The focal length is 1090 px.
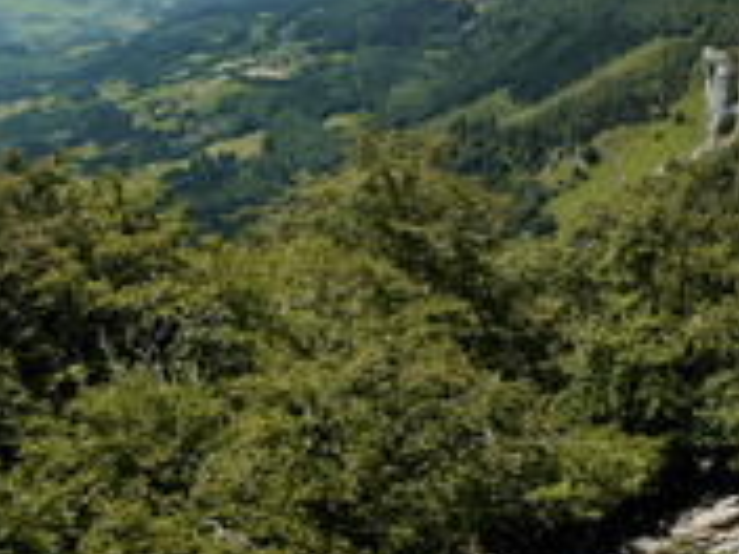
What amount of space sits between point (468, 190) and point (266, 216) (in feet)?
47.8

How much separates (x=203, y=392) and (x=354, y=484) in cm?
595

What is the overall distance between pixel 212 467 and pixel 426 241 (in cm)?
1791

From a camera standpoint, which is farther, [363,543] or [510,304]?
[510,304]

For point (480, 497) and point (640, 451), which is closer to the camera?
point (480, 497)

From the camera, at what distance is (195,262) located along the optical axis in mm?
36867

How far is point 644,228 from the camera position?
44.1 m

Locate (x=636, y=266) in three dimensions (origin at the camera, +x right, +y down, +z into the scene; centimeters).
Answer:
(889, -45, 4443)

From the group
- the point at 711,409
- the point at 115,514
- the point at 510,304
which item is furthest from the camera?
the point at 510,304

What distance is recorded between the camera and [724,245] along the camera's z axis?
4392 cm

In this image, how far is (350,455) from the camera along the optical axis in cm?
2461

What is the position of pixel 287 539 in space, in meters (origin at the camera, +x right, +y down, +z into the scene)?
(-1.81, 5.44, 23.41)

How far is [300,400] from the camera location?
2592 centimetres

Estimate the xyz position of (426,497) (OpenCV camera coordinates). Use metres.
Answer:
(0.97, 4.73, 25.17)

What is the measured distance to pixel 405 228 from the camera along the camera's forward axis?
40.3 meters

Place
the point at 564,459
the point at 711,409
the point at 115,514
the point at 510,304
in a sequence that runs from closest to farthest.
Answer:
the point at 115,514 < the point at 564,459 < the point at 711,409 < the point at 510,304

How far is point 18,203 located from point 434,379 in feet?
62.7

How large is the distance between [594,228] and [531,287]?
13.5ft

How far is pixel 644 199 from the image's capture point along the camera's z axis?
145ft

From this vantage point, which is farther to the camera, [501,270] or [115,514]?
[501,270]

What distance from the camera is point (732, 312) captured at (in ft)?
122

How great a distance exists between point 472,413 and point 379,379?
2151mm

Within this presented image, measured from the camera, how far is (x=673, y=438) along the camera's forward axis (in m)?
38.1
